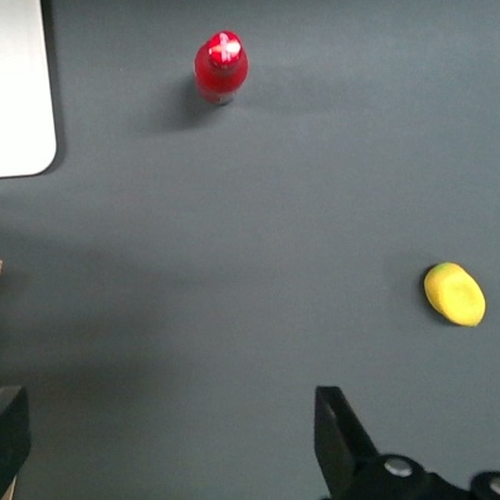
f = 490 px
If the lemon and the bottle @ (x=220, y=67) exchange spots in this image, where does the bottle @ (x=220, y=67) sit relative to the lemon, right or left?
Right.
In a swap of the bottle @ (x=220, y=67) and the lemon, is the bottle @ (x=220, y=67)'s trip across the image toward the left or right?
Right.
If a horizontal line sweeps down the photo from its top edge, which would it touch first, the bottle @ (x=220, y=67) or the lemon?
The bottle.
